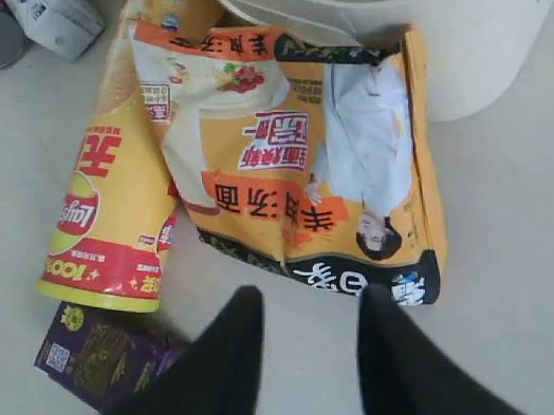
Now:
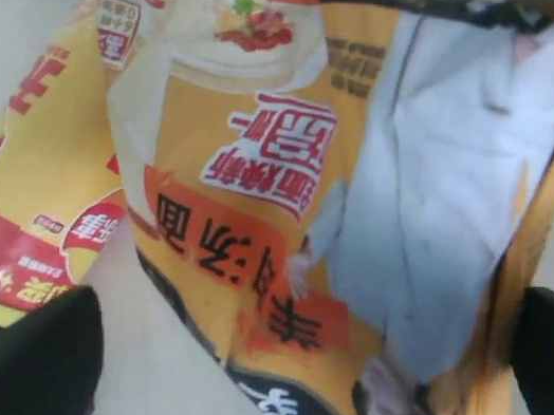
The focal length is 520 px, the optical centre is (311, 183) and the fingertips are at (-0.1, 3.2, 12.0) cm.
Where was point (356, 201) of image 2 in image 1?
[331, 149]
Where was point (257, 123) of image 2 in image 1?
[260, 129]
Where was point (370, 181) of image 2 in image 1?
[334, 138]
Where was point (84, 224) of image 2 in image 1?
[163, 234]
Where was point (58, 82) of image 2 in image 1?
[121, 149]
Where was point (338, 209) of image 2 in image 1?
[324, 155]
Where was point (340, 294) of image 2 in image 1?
[337, 193]
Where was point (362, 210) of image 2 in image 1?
[334, 152]
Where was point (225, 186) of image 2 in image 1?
[254, 167]
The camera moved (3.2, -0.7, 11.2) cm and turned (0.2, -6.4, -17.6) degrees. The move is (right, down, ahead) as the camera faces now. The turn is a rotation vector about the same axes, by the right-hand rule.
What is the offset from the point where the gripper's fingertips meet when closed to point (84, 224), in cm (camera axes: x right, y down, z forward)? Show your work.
Match in image 1: (163, 234)
Lens distortion: small
Without the rotation = (163, 234) rotated by (-0.2, 6.4, 17.6) degrees = (215, 197)
Shift in x = 215 - 84 = 131 px
Pixels from centre = 215 - 311 = -96 px
Depth = (focal length * move right - pixels from centre * move ahead) / shift = (520 * 3.2 - (-96) * 11.2) / 131 = (1664 - (-1075.2)) / 131 = 2739.2 / 131 = 20.9 cm
Right of the camera = (x - centre x) * depth / focal length = (84 - 311) * 20.9 / 520 = -9.1 cm
Down from the camera = (y - centre y) * depth / focal length = (224 - 183) * 20.9 / 520 = 1.6 cm
Offset = (right, down, depth) - fingertips = (-9.1, 1.6, 20.9) - (-0.1, 3.2, 12.0) = (-9.0, -1.6, 8.9) cm
Between the fingers? no
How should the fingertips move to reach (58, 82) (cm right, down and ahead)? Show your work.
Match in image 1: (121, 149)
Lens distortion: small
Without the rotation = (121, 149) rotated by (-0.2, 6.4, 17.6) degrees = (202, 106)
Shift in x = 202 - 58 = 144 px
Pixels from centre = 202 - 311 = -109 px
Depth = (focal length * move right - pixels from centre * move ahead) / shift = (520 * 3.2 - (-109) * 11.2) / 144 = (1664 - (-1220.8)) / 144 = 2884.8 / 144 = 20.0 cm
Right of the camera: about -9.6 cm
Down from the camera: about -3.8 cm
Offset = (right, down, depth) - fingertips = (-9.6, -3.8, 20.0) - (-0.1, 3.2, 12.0) = (-9.5, -7.0, 8.0) cm
Between the fingers? no
